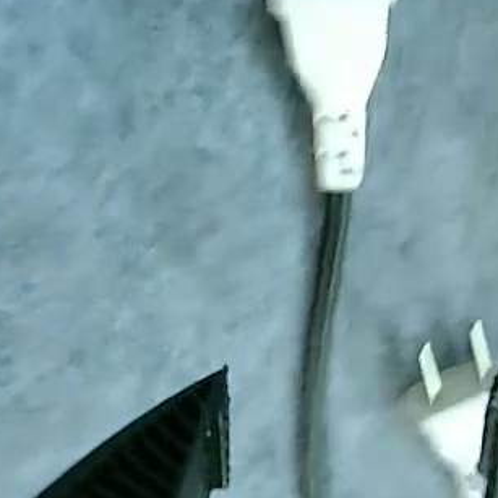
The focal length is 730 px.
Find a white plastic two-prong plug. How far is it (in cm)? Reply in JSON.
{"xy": [333, 21], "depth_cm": 13.4}
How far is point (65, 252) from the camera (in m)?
0.15
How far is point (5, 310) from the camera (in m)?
0.16
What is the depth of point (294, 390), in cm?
17.1
